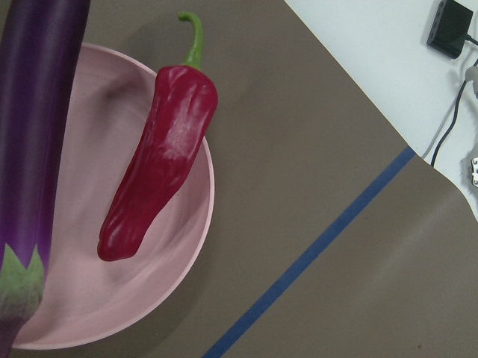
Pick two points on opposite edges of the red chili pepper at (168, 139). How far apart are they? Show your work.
Real size ~ 15.2 cm
Endpoints: (126, 258), (202, 47)
Size in pixels = sqrt((202 - 126)**2 + (258 - 47)**2) = 224 px
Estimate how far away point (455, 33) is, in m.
0.46
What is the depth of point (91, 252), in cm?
24.6
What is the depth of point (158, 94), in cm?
21.6
